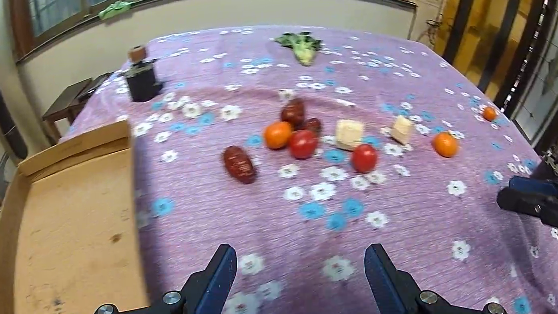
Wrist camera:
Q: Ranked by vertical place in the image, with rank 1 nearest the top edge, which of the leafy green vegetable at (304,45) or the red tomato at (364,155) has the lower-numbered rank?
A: The leafy green vegetable.
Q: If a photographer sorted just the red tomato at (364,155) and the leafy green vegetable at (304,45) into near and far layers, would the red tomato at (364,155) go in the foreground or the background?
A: The foreground.
